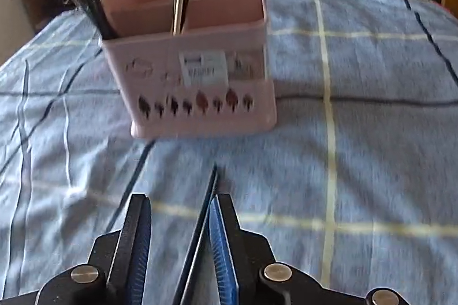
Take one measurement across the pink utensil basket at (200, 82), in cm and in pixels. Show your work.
Physical size ≈ 13.8 cm
Opposite edges: (106, 59), (266, 43)
Size in the image = √((266 - 106)² + (59 - 43)²) = 161 px
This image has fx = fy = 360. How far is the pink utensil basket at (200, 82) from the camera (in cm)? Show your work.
Distance from the camera = focal length · physical size / size in the image = 360 · 13.8 / 161 = 30.9 cm
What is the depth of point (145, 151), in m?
0.338
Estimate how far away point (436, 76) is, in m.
0.323
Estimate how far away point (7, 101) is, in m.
0.481
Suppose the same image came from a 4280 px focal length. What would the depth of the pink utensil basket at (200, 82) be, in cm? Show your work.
Distance from the camera = focal length · physical size / size in the image = 4280 · 13.8 / 161 = 366.9 cm
